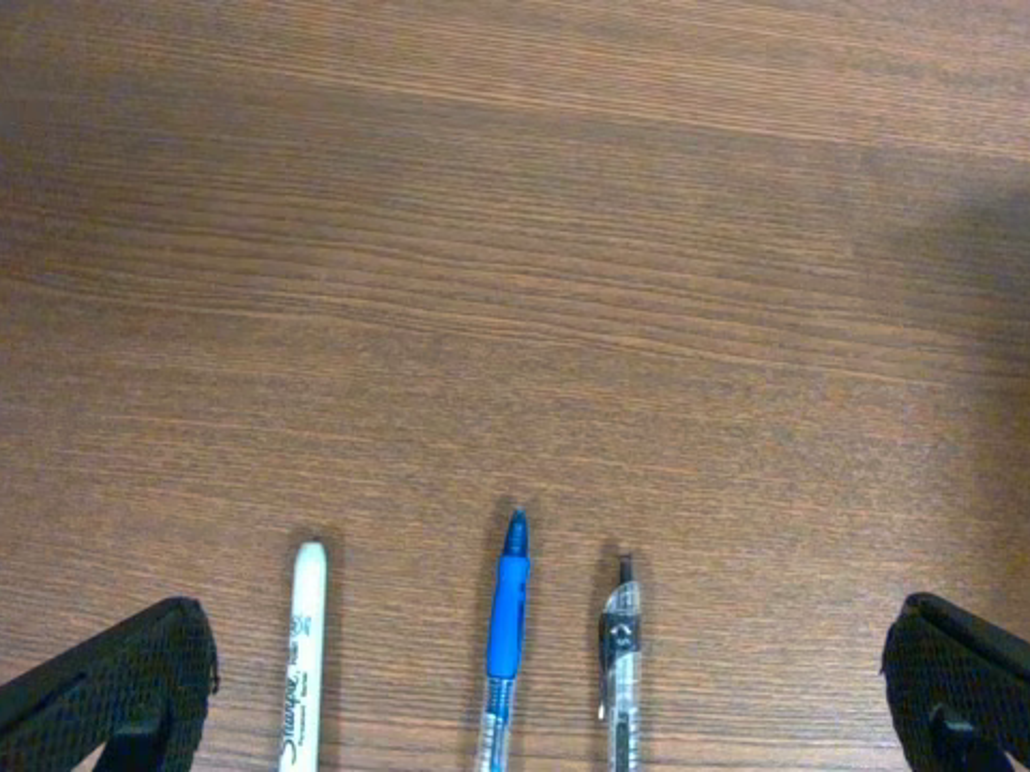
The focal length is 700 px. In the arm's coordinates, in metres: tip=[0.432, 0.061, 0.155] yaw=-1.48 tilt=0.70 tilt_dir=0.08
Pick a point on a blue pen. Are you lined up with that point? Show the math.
Blue pen: at (513, 565)
Where the gripper would land if lowered vertically: (550, 591)
Error right in the image ≈ -0.013 m
Error up in the image ≈ 0.009 m
Image right, in the arm's axes = (cos(yaw), sin(yaw)) = (cos(-1.48), sin(-1.48)) = (0.091, -0.996)
Image up, in the arm's axes = (-sin(yaw), cos(yaw)) = (0.996, 0.091)
Move = error right × image right + error up × image up = -0.013 × (0.091, -0.996) + 0.009 × (0.996, 0.091) = (0.008, 0.014) m
Target = tip + move = (0.432, 0.061) + (0.008, 0.014) = (0.440, 0.075) m
Length of the move = √(0.008² + 0.014²) = 0.016 m
Lined up (within 0.02 m)? 0.016 < 0.02, so yes
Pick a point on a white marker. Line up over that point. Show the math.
White marker: at (310, 569)
Where the gripper would land if lowered vertically: (550, 591)
Error right in the image ≈ -0.085 m
Error up in the image ≈ 0.006 m
Image right, in the arm's axes = (cos(yaw), sin(yaw)) = (cos(-1.48), sin(-1.48)) = (0.091, -0.996)
Image up, in the arm's axes = (-sin(yaw), cos(yaw)) = (0.996, 0.091)
Move = error right × image right + error up × image up = -0.085 × (0.091, -0.996) + 0.006 × (0.996, 0.091) = (-0.002, 0.085) m
Target = tip + move = (0.432, 0.061) + (-0.002, 0.085) = (0.430, 0.146) m
Length of the move = √((-0.002)² + 0.085²) = 0.085 m
Already lined up (within 0.02 m)? 0.085 ≥ 0.02, so no
